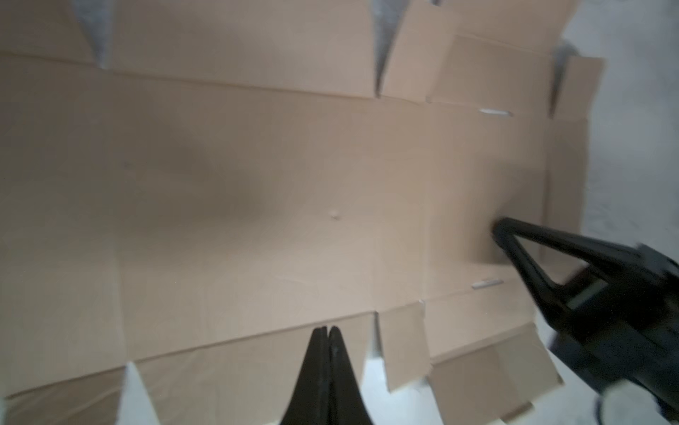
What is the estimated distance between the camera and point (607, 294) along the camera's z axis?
15.3cm

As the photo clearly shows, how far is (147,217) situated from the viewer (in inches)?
5.05

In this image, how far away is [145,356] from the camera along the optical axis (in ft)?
0.44

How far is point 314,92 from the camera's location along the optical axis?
0.505 ft

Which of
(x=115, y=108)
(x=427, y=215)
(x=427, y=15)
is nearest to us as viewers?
(x=115, y=108)

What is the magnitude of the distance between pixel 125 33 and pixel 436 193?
219mm

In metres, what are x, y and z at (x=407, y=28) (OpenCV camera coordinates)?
(0.055, -0.110, 0.158)

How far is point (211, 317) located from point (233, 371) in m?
0.04

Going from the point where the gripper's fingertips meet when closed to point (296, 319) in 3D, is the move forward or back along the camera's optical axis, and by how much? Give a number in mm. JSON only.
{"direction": "forward", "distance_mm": 68}

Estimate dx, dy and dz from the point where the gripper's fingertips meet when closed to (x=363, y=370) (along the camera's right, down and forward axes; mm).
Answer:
(30, 69, 90)

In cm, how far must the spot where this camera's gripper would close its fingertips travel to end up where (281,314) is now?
7.3

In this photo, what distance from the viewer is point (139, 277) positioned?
129 millimetres

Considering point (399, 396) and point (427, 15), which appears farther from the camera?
point (399, 396)

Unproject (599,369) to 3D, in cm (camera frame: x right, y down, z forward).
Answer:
(16.3, 9.1, 14.1)

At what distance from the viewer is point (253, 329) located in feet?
0.50

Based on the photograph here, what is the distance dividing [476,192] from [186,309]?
237 millimetres

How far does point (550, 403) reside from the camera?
0.930 feet

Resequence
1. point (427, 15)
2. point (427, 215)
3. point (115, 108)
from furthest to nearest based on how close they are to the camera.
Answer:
point (427, 215)
point (427, 15)
point (115, 108)

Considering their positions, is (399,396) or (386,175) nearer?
(386,175)

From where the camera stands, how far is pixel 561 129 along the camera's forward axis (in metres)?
0.25

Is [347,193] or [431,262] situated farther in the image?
[431,262]

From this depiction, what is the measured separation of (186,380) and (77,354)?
0.181 ft

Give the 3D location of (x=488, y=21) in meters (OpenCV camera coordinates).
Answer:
(0.136, -0.142, 0.197)

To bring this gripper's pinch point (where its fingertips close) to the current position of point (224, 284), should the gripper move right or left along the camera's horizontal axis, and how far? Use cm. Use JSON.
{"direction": "left", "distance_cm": 6.1}

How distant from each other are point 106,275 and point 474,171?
26.7 centimetres

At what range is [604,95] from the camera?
0.888 feet

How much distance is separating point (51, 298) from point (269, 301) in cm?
10.7
